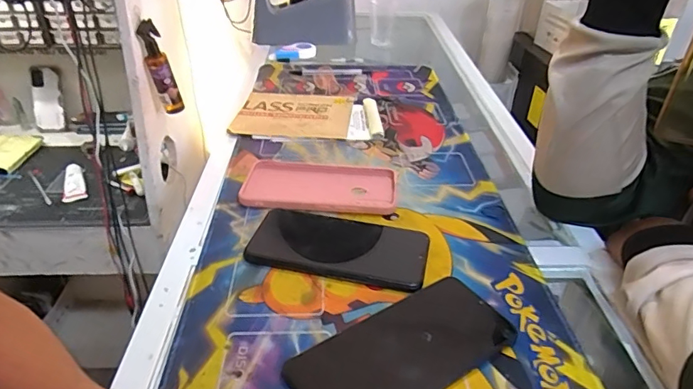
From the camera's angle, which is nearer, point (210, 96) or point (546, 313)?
point (546, 313)

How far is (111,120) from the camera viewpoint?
1.248 m

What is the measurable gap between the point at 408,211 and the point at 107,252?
72.4 centimetres

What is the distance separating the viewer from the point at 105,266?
0.975 m

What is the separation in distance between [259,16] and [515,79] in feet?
2.006

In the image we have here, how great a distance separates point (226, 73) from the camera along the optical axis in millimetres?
1219

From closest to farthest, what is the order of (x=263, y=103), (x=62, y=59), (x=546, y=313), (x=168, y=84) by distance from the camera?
(x=546, y=313)
(x=263, y=103)
(x=168, y=84)
(x=62, y=59)

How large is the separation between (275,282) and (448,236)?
0.563ft

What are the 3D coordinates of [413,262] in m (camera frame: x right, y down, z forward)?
(0.058, 0.059, 0.418)

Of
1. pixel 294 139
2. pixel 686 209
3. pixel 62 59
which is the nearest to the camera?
pixel 686 209

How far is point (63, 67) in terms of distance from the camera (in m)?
1.181

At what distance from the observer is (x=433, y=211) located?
496mm

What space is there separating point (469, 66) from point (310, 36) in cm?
31.0

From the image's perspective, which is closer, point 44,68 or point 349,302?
point 349,302

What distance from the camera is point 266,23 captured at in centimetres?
92.0

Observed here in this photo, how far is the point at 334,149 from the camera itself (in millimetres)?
599

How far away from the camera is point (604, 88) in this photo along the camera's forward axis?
37.8 cm

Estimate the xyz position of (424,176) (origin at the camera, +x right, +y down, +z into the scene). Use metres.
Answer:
(0.089, -0.020, 0.551)

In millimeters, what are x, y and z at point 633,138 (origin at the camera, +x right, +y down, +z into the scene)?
(239, -47, 402)

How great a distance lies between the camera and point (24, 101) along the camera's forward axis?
1211mm

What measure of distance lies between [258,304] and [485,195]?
10.66 inches

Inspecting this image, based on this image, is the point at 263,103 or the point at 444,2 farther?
the point at 444,2

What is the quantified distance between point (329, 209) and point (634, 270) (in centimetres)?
26.7
